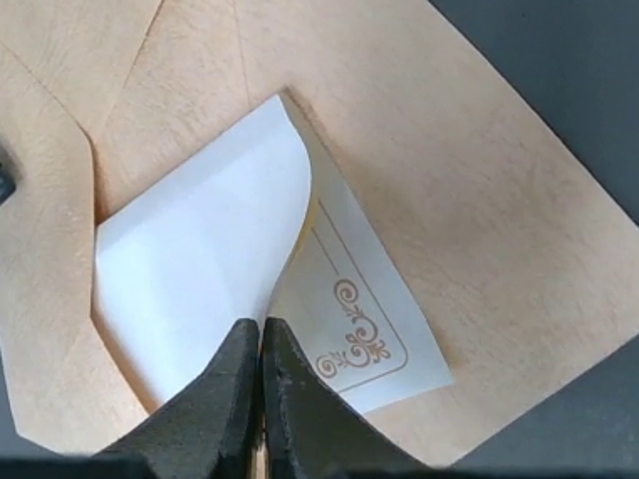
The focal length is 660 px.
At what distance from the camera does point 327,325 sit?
151 millimetres

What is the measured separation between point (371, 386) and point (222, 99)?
0.245 feet

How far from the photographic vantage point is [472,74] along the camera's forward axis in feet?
0.400

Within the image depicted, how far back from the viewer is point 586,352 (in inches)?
5.33

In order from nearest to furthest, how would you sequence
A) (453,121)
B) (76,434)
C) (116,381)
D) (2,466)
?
(2,466), (453,121), (116,381), (76,434)

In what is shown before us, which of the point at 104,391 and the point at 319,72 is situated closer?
the point at 319,72

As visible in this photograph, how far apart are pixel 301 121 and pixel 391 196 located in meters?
0.025

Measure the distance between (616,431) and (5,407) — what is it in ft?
0.731

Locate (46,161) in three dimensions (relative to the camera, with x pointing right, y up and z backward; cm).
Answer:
(-7.7, 2.2, -18.2)

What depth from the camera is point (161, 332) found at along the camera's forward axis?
18.4cm

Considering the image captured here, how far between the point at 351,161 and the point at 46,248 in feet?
0.355

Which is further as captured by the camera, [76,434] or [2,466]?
[76,434]

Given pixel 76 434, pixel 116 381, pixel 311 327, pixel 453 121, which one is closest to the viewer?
pixel 453 121

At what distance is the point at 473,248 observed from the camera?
0.448 ft

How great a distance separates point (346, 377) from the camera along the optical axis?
0.156m

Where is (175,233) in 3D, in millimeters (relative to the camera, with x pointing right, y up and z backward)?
(-36, 1, -164)

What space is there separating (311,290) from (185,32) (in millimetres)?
64

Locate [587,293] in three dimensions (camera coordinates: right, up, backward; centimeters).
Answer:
(5.2, -1.1, -13.0)

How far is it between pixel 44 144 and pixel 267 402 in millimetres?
118

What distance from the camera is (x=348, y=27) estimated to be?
0.421ft

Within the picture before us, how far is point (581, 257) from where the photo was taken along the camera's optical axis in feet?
0.419

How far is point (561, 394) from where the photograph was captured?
14.2 centimetres

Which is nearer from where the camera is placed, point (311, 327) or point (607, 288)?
point (607, 288)
